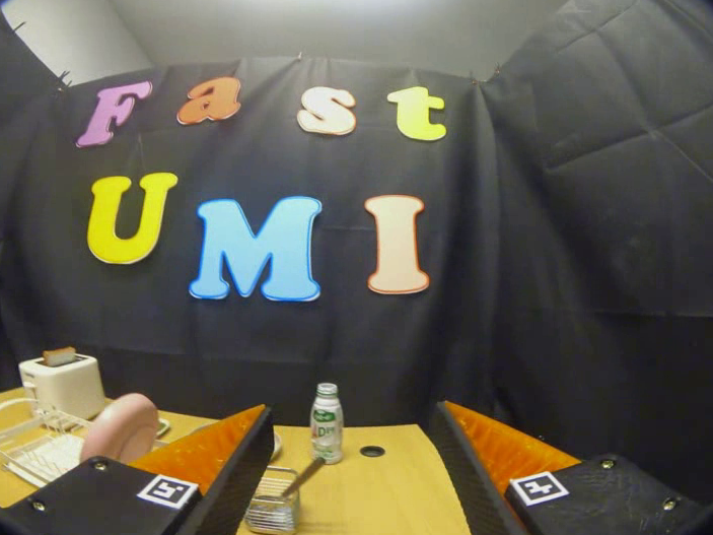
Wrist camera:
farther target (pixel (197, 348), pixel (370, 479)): pixel (197, 348)
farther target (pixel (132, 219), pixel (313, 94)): pixel (313, 94)
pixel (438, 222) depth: 35 inches
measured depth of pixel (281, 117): 36 inches
